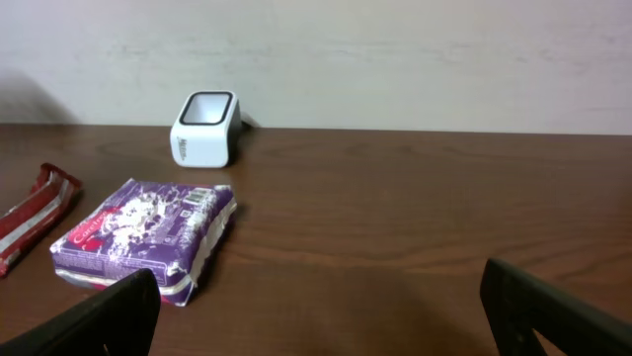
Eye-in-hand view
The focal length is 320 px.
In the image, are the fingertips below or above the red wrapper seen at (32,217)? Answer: below
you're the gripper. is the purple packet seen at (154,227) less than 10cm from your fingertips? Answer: no
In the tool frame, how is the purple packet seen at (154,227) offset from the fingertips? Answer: left by 14.2cm, down by 8.8cm, forward by 16.6cm
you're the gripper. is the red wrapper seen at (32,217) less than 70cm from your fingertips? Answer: yes
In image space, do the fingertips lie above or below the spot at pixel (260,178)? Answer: below
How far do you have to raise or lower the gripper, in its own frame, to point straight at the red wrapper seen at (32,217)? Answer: down by 11.7cm
